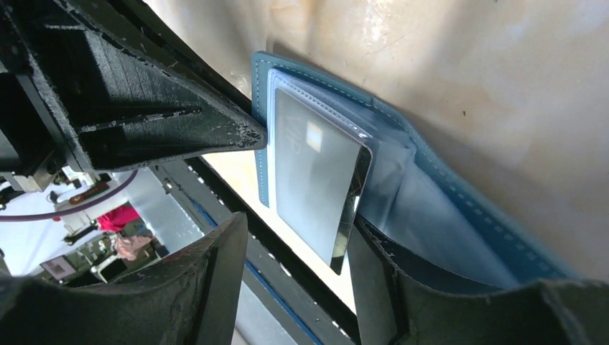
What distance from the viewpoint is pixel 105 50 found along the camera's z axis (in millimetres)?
118

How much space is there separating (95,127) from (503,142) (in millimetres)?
150

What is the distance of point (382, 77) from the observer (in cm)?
10.7

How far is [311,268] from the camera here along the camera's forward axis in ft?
0.811

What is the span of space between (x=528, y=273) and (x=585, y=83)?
2.30 inches

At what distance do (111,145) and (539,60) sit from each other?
16.4 cm

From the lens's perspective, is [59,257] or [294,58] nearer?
[294,58]

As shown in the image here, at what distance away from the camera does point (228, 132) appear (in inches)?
5.94

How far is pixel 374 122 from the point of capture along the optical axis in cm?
10.9

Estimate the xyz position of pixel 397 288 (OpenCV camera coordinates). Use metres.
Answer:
(0.022, 0.026, 0.072)

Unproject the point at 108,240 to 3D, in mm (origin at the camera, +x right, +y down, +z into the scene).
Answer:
(-2033, 679, 3178)

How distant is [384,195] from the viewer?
0.119 meters

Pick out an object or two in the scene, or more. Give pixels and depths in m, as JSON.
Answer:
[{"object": "credit card", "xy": [315, 179], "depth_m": 0.138}]

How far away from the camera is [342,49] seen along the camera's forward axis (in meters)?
0.112

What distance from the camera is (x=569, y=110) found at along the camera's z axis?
0.074 metres

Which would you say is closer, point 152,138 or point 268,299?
point 152,138

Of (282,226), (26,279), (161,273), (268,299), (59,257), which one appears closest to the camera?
(26,279)

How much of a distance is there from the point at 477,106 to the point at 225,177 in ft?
0.685
